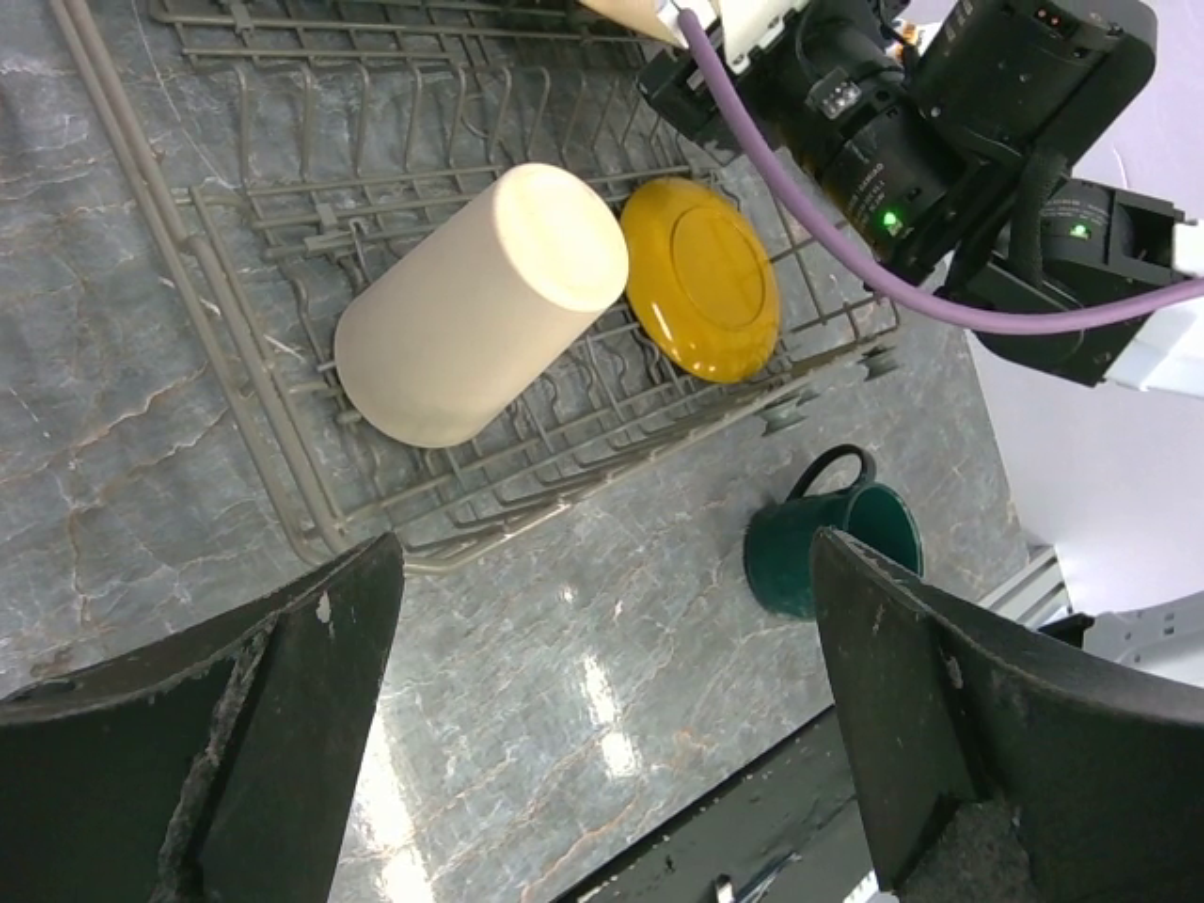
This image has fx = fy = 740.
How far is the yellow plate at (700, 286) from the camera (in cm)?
52.6
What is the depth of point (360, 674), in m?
0.124
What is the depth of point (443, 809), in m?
0.346
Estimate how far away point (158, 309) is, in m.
0.312
